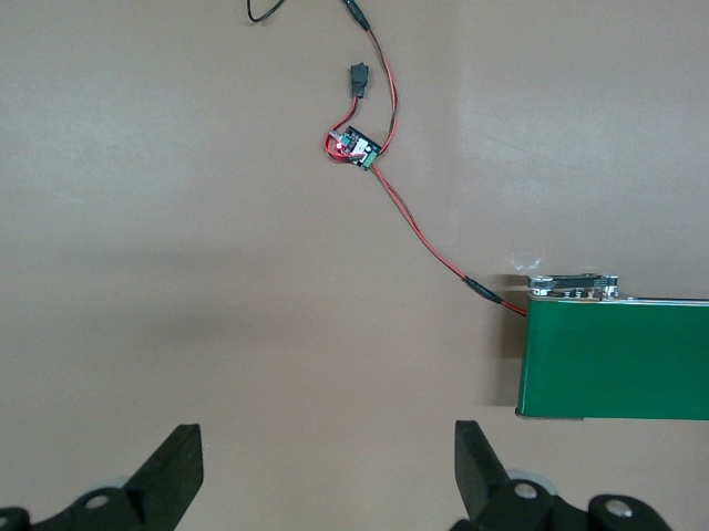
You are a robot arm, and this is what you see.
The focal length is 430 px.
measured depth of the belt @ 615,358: 20.4 inches
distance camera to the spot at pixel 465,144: 21.3 inches
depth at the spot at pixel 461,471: 5.5 inches
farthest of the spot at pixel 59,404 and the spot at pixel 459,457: the spot at pixel 59,404
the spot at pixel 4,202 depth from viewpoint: 21.7 inches
